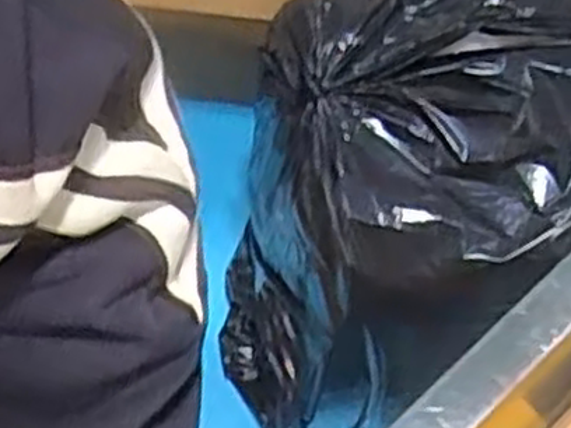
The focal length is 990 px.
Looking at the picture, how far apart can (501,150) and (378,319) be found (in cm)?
20.8

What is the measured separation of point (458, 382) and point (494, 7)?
0.58m

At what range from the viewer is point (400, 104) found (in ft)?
3.21

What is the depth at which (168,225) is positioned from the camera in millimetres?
323

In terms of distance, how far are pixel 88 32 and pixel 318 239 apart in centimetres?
74.8

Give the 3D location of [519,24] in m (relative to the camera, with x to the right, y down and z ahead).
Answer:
(0.231, -0.187, 0.983)

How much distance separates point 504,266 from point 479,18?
25.6cm

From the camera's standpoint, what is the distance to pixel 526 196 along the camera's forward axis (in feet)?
3.09

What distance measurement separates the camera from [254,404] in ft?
4.51

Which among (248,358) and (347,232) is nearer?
(347,232)

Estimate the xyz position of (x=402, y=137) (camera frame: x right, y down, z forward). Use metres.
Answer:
(0.115, -0.075, 0.977)

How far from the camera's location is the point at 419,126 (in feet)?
3.18

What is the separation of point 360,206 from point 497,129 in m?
0.15

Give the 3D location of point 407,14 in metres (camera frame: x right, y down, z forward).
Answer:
(0.127, -0.206, 1.031)

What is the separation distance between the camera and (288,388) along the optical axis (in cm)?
122.0

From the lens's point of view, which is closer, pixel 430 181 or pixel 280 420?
pixel 430 181

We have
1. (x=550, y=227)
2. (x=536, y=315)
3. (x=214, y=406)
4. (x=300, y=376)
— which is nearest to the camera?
(x=536, y=315)

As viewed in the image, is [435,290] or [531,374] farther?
[435,290]

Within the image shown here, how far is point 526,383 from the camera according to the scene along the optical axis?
558 millimetres

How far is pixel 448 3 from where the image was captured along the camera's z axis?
102.1cm

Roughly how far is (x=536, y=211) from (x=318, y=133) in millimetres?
225

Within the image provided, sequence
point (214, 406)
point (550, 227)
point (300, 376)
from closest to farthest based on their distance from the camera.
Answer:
point (550, 227)
point (300, 376)
point (214, 406)

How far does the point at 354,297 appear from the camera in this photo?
98.7 cm
